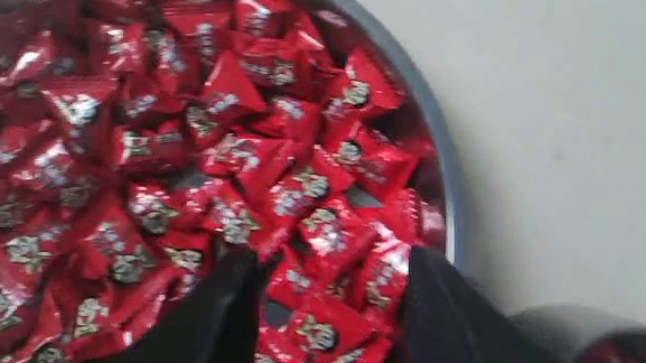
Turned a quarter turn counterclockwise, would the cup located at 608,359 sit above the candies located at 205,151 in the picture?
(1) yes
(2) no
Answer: 1
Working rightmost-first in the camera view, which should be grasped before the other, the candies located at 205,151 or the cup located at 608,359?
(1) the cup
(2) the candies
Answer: 1
